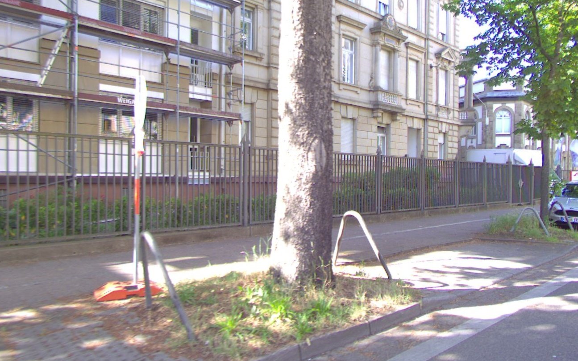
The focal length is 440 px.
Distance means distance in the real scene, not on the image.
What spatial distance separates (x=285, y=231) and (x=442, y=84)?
25572mm

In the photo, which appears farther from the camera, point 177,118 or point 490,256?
point 177,118

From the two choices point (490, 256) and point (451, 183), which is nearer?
point (490, 256)

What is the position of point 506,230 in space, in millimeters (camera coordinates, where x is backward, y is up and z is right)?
(-11145, -1184, 5442)

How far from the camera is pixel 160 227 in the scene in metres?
9.80

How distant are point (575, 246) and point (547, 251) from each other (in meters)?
0.93

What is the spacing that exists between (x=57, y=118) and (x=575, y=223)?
47.1 feet

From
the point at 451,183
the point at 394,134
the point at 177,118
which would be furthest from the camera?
the point at 394,134

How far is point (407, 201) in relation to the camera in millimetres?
16689

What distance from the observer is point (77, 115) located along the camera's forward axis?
508 inches

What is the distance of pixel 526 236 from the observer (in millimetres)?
10683

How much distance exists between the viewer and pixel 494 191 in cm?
1935

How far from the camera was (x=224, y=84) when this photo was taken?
53.0 ft

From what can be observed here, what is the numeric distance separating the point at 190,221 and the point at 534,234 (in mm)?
8099

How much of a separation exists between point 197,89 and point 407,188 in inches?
336

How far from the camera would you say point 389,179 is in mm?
15535

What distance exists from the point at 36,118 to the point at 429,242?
35.4 ft

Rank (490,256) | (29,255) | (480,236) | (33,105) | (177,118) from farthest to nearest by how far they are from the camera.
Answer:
(177,118) > (33,105) > (480,236) > (490,256) > (29,255)

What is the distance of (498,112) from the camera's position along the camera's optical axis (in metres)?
37.9

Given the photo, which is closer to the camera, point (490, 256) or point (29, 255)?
point (29, 255)

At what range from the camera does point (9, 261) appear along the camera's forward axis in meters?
6.55

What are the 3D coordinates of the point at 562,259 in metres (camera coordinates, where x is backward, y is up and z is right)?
(-8.61, -1.47, 5.26)

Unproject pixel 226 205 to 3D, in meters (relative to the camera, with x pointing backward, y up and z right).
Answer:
(-10.10, -0.55, -1.42)
